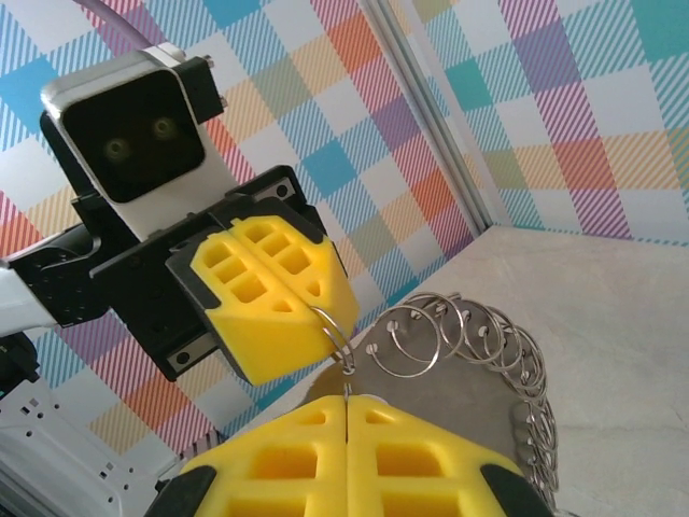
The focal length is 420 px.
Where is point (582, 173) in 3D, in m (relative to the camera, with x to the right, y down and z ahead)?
(0.392, -0.138, 0.675)

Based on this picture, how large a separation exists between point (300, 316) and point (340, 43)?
807mm

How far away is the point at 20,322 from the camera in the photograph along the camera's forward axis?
0.305 meters

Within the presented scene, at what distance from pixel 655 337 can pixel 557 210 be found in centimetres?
34.0

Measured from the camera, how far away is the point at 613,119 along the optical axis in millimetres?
577

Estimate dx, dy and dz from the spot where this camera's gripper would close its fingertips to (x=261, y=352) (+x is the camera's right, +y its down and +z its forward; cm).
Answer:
(-2.7, -0.5, 4.4)

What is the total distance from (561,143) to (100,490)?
0.783m

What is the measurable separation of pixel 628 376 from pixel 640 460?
102mm

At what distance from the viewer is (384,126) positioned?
2.846ft

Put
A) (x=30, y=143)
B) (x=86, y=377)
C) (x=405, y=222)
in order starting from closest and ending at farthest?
(x=30, y=143) < (x=86, y=377) < (x=405, y=222)

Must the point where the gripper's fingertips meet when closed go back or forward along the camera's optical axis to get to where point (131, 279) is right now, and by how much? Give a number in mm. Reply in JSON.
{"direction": "forward", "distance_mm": 74}

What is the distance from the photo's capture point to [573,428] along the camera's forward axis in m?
0.446

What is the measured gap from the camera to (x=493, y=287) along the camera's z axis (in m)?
0.735

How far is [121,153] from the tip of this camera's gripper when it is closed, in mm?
121

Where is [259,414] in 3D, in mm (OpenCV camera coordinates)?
(-149, 288, 790)

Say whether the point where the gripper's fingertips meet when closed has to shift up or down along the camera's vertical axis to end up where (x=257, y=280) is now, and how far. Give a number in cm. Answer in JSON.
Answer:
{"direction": "up", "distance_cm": 2.8}

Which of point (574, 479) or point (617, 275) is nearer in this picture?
point (574, 479)

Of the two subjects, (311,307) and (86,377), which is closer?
(311,307)

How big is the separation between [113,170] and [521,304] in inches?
24.88

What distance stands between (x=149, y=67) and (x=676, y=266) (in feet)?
2.173

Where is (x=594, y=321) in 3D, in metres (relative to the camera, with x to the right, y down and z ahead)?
(0.335, 0.081, 0.551)

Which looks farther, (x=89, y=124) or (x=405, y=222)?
(x=405, y=222)

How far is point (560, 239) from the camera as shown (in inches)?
29.48

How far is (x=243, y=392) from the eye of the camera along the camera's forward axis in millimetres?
840

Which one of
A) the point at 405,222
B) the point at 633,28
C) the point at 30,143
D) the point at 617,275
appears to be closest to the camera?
the point at 633,28

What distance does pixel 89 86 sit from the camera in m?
0.136

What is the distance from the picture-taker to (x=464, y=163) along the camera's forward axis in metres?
0.912
